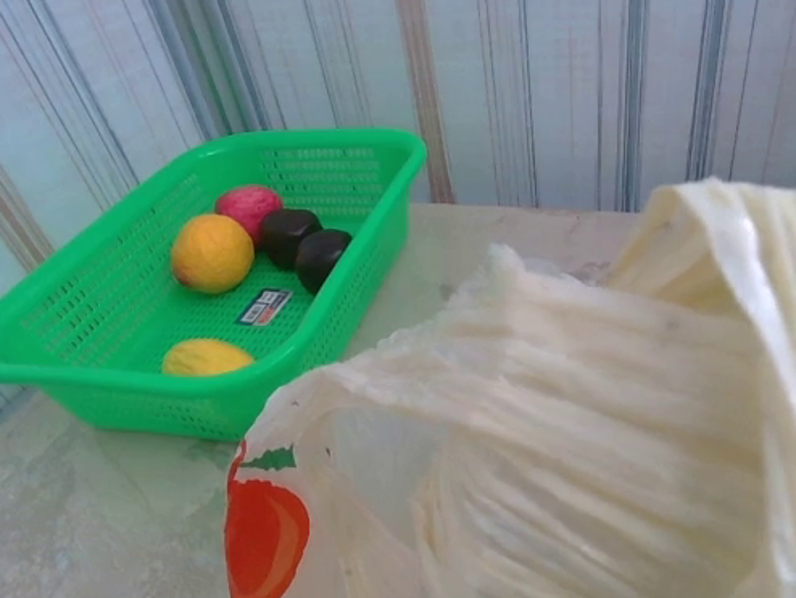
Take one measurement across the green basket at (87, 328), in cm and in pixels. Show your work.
Actual size ≈ 37.9 cm
Opposite edges: (69, 408), (408, 133)
Size in pixels = √((408 − 69)² + (408 − 133)²) = 437 px
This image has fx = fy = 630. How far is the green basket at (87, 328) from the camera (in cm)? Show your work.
Distance = focal length × actual size / size in pixels = 630 × 37.9 / 437 = 54.6 cm
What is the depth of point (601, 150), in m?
0.679
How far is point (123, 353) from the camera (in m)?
0.548
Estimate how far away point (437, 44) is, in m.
0.654
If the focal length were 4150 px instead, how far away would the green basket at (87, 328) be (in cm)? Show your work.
Distance = focal length × actual size / size in pixels = 4150 × 37.9 / 437 = 359.9 cm
